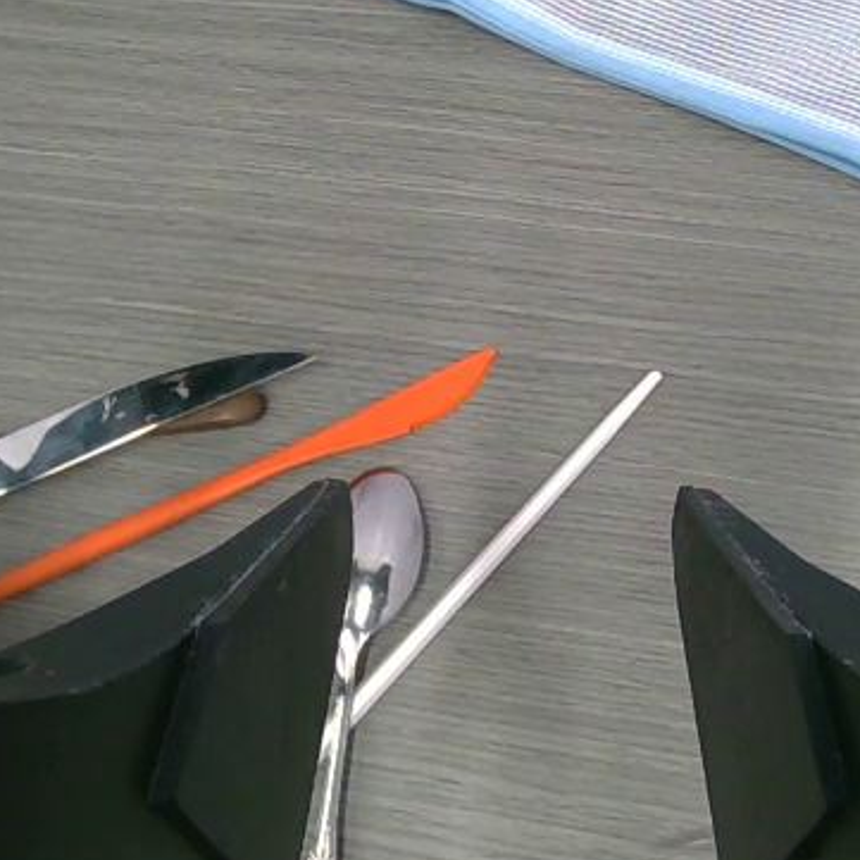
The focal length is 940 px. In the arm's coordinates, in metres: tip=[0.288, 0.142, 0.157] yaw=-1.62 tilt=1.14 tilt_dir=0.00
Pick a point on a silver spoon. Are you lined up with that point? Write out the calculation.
Silver spoon: at (387, 506)
Spot straight below the gripper: (561, 580)
Error right in the picture ≈ -0.054 m
Error up in the picture ≈ 0.022 m
Picture right, in the arm's axes = (cos(yaw), sin(yaw)) = (cos(-1.62), sin(-1.62)) = (-0.049, -0.999)
Picture up, in the arm's axes = (-sin(yaw), cos(yaw)) = (0.999, -0.049)
Move = error right * picture right + error up * picture up = -0.054 * (-0.049, -0.999) + 0.022 * (0.999, -0.049) = (0.025, 0.053) m
New position = tip + move = (0.288, 0.142) + (0.025, 0.053) = (0.313, 0.195) m
Length of the move = sqrt(0.025^2 + 0.053^2) = 0.059 m
Lined up (within 0.02 m)? 0.059 >= 0.02, so no
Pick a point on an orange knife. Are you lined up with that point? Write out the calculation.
Orange knife: at (434, 399)
Spot straight below the gripper: (561, 580)
Error right in the picture ≈ -0.040 m
Error up in the picture ≈ 0.057 m
Picture right, in the arm's axes = (cos(yaw), sin(yaw)) = (cos(-1.62), sin(-1.62)) = (-0.049, -0.999)
Picture up, in the arm's axes = (-sin(yaw), cos(yaw)) = (0.999, -0.049)
Move = error right * picture right + error up * picture up = -0.040 * (-0.049, -0.999) + 0.057 * (0.999, -0.049) = (0.059, 0.037) m
New position = tip + move = (0.288, 0.142) + (0.059, 0.037) = (0.347, 0.179) m
Length of the move = sqrt(0.059^2 + 0.037^2) = 0.070 m
Lined up (within 0.02 m)? 0.070 >= 0.02, so no
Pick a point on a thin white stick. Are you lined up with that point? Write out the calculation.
Thin white stick: at (594, 446)
Spot straight below the gripper: (561, 580)
Error right in the picture ≈ 0.011 m
Error up in the picture ≈ 0.042 m
Picture right, in the arm's axes = (cos(yaw), sin(yaw)) = (cos(-1.62), sin(-1.62)) = (-0.049, -0.999)
Picture up, in the arm's axes = (-sin(yaw), cos(yaw)) = (0.999, -0.049)
Move = error right * picture right + error up * picture up = 0.011 * (-0.049, -0.999) + 0.042 * (0.999, -0.049) = (0.041, -0.013) m
New position = tip + move = (0.288, 0.142) + (0.041, -0.013) = (0.329, 0.129) m
Length of the move = sqrt(0.041^2 + (-0.013)^2) = 0.043 m
Lined up (within 0.02 m)? 0.043 >= 0.02, so no
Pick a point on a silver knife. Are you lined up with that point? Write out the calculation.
Silver knife: at (96, 425)
Spot straight below the gripper: (561, 580)
Error right in the picture ≈ -0.146 m
Error up in the picture ≈ 0.047 m
Picture right, in the arm's axes = (cos(yaw), sin(yaw)) = (cos(-1.62), sin(-1.62)) = (-0.049, -0.999)
Picture up, in the arm's axes = (-sin(yaw), cos(yaw)) = (0.999, -0.049)
Move = error right * picture right + error up * picture up = -0.146 * (-0.049, -0.999) + 0.047 * (0.999, -0.049) = (0.054, 0.144) m
New position = tip + move = (0.288, 0.142) + (0.054, 0.144) = (0.342, 0.286) m
Length of the move = sqrt(0.054^2 + 0.144^2) = 0.154 m
Lined up (within 0.02 m)? 0.154 >= 0.02, so no
